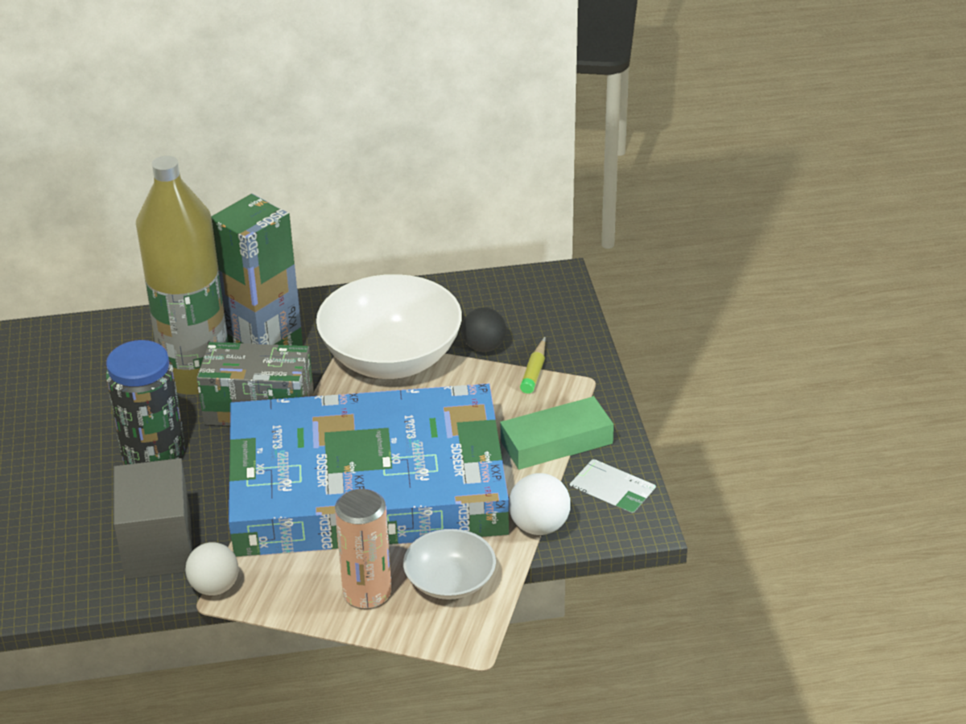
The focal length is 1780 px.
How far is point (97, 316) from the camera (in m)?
2.33
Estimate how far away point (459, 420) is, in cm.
206.9
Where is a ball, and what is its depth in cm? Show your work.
Location: (212, 569)
Edge pixels: (212, 542), (212, 594)
Size in the image = 594 - 542 = 52 px
Real size ≈ 5.6 cm
Depth = focal length × real size / size in the image = 1780 × 5.6 / 52 = 191.7 cm
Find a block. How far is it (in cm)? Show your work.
Location: (556, 433)
Edge pixels: (505, 447), (608, 418)
Size in the image = √((608 - 505)² + (447 - 418)²) = 107 px
Real size ≈ 12.9 cm
Depth = focal length × real size / size in the image = 1780 × 12.9 / 107 = 214.6 cm
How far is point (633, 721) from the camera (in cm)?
285.6
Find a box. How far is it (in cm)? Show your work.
Location: (250, 376)
Edge pixels: (198, 383), (311, 383)
Size in the image = 311 - 198 = 113 px
Real size ≈ 13.6 cm
Depth = focal length × real size / size in the image = 1780 × 13.6 / 113 = 214.2 cm
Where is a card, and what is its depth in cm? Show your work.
Location: (613, 486)
Edge pixels: (581, 472), (644, 499)
Size in the image = √((644 - 581)² + (499 - 472)²) = 69 px
Real size ≈ 8.2 cm
Depth = focal length × real size / size in the image = 1780 × 8.2 / 69 = 211.5 cm
